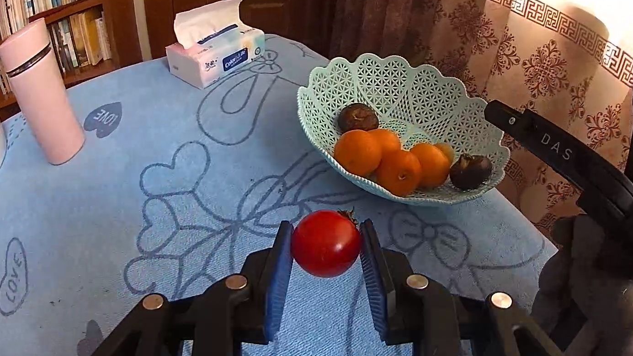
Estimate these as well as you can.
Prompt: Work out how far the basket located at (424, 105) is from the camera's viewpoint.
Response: 13.1 inches

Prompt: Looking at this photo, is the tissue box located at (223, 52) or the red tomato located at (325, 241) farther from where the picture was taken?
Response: the tissue box

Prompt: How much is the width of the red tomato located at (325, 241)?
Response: 1.1 inches

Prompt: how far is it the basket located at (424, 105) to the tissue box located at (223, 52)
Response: 10.8 inches

